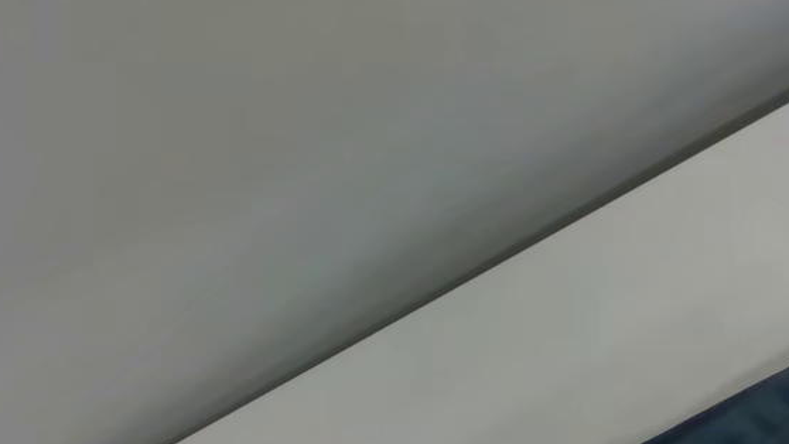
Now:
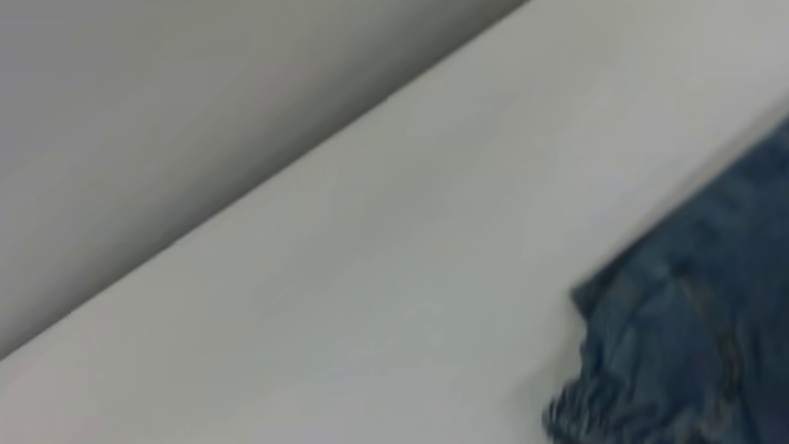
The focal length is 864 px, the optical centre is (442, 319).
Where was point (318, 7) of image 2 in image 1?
[338, 218]
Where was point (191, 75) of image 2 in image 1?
[193, 280]
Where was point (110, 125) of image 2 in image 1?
[97, 326]
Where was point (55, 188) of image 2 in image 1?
[28, 388]
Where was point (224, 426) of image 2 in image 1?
out of view
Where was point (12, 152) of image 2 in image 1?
out of view
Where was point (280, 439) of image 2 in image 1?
out of view
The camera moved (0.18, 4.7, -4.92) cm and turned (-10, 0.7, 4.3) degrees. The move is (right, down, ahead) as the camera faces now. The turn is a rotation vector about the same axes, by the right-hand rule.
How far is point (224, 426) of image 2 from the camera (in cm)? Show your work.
In image 1: out of view, so can't triangulate
Depth: about 53.3 cm
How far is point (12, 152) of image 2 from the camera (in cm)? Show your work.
In image 1: out of view, so can't triangulate
Depth: about 45.1 cm
